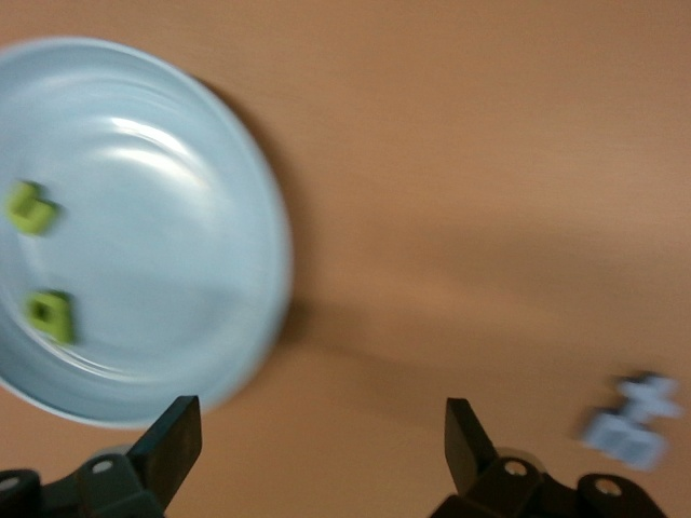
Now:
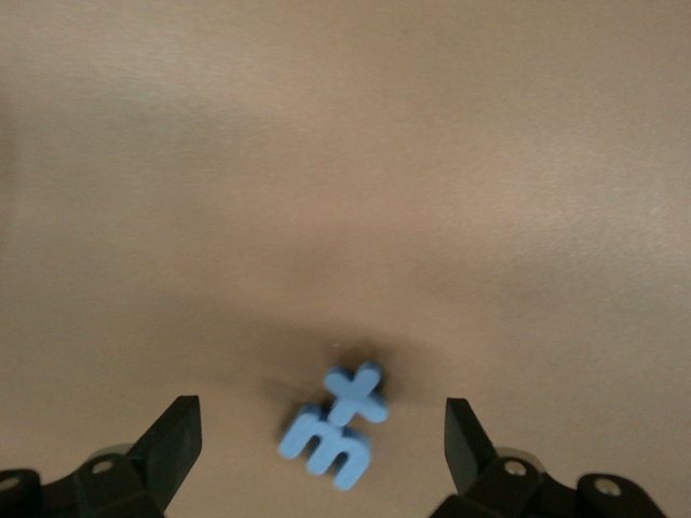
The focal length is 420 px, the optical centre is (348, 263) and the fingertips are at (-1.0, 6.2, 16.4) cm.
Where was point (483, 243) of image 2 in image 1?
out of view
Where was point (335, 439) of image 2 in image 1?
[636, 433]
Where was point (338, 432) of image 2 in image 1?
[637, 427]
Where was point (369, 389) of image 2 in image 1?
[663, 393]
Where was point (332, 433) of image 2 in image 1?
[632, 428]
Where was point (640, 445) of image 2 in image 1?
out of view
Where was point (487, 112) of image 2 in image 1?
out of view
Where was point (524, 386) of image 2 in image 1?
out of view
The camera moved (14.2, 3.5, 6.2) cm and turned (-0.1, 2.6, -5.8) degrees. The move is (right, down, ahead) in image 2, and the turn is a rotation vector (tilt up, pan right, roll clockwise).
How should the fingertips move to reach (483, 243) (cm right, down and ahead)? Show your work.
In image 1: out of view, so can't triangulate
Depth ≈ 16.3 cm
Right of the camera = (x - centre x) × depth / focal length = (483 - 348) × 16.3 / 420 = 5.2 cm
Down from the camera = (y - centre y) × depth / focal length = (243 - 263) × 16.3 / 420 = -0.8 cm
From the fingertips = (right, down, depth) - fingertips = (5.2, -0.8, 16.3) - (-1.0, 6.2, 16.4) = (6.2, -7.0, -0.1) cm
Would closing now pinch that exact spot? no
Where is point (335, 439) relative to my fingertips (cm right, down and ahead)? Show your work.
In image 1: (636, 433)
Lens distortion: small
Corrected for the turn = (636, 433) rotated by (0.1, -2.6, 5.8) degrees = (591, 454)
Disparity in x = 591 - 335 = 256 px
Pixels from centre = 591 - 348 = 243 px
Depth = (focal length × move right - pixels from centre × move ahead) / disparity = (420 × 14.2 - 243 × 6.2) / 256 = (5964 - 1506.6) / 256 = 4457.4 / 256 = 17.4 cm
Right of the camera = (x - centre x) × depth / focal length = (335 - 348) × 17.4 / 420 = -0.5 cm
Down from the camera = (y - centre y) × depth / focal length = (439 - 263) × 17.4 / 420 = 7.3 cm
From the fingertips = (right, down, depth) - fingertips = (-0.5, 7.3, 17.4) - (-1.0, 6.2, 16.4) = (0.5, 1.1, 1.0) cm
Would closing now pinch that exact spot? maybe
